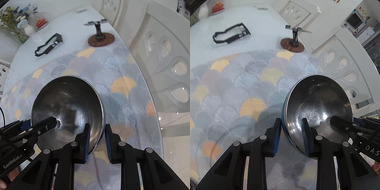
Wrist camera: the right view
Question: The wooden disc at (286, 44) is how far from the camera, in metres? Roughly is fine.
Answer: 0.28 metres

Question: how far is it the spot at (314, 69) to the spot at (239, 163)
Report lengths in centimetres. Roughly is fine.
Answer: 29 centimetres

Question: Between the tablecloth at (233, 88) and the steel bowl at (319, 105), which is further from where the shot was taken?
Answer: The tablecloth

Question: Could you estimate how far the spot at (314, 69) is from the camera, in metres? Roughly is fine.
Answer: 0.27 metres

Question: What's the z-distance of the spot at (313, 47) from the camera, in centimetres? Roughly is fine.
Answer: 37 centimetres

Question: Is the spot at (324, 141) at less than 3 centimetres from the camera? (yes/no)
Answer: No

